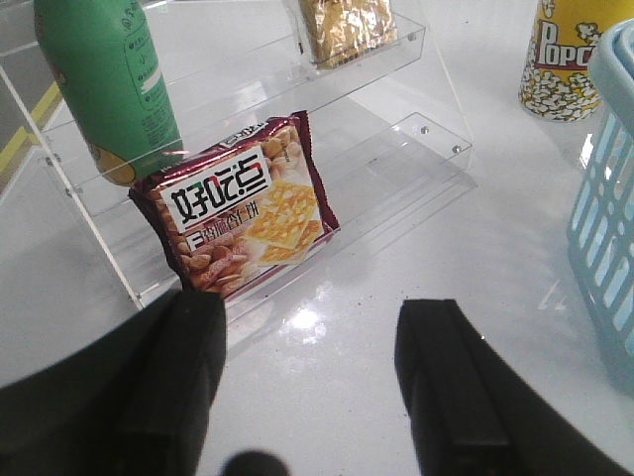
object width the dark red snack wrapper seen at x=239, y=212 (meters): 0.135
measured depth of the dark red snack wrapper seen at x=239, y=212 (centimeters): 35.8
